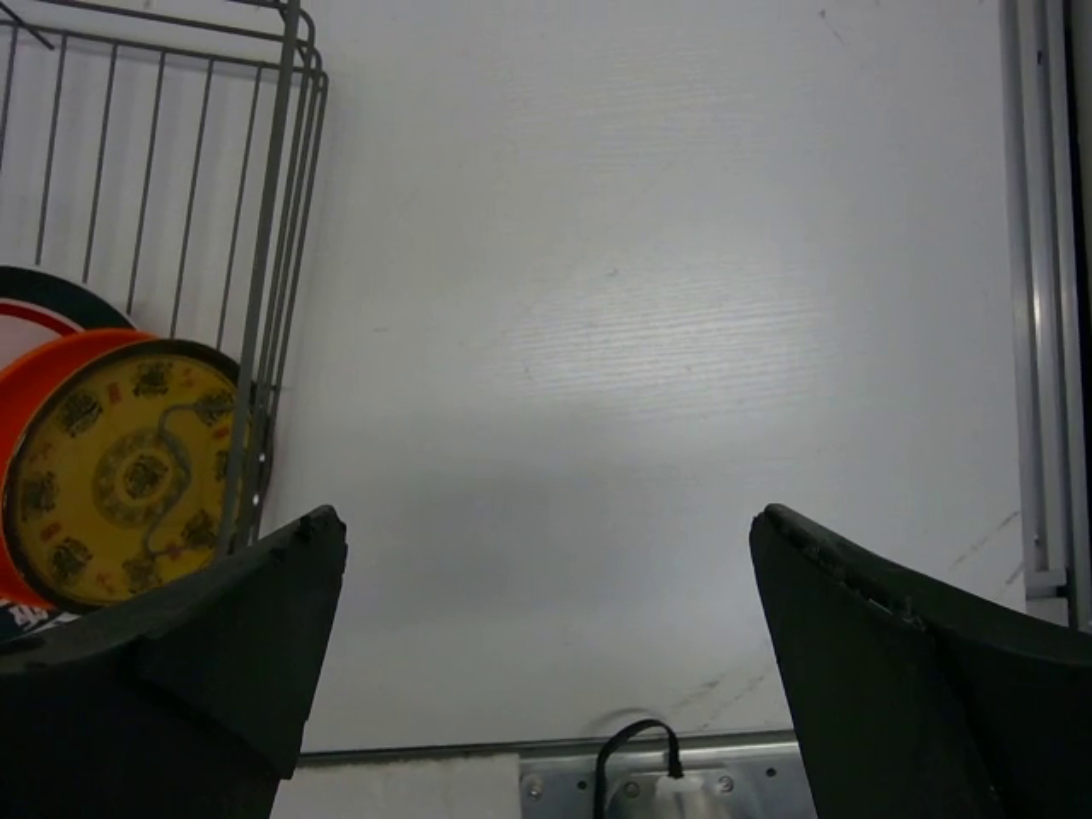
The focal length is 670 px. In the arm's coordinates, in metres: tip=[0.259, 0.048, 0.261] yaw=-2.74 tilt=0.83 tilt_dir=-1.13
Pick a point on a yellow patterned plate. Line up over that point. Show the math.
Yellow patterned plate: pixel (120, 470)
Where the gripper would land: (571, 444)
Offset right in the picture ≈ -0.236 m
Offset up in the picture ≈ -0.006 m
Picture right, in the arm's axes = (cos(yaw), sin(yaw)) = (cos(-2.74), sin(-2.74)) = (-0.920, -0.391)
Picture up, in the arm's axes = (-sin(yaw), cos(yaw)) = (0.391, -0.920)
Move = offset right × picture right + offset up × picture up = -0.236 × (-0.920, -0.391) + (-0.006) × (0.391, -0.920) = (0.215, 0.098) m
New position = tip + move = (0.259, 0.048) + (0.215, 0.098) = (0.474, 0.146) m
Length of the move = √(0.215² + 0.098²) = 0.236 m
Lined up already (within 0.02 m)? 0.236 ≥ 0.02, so no
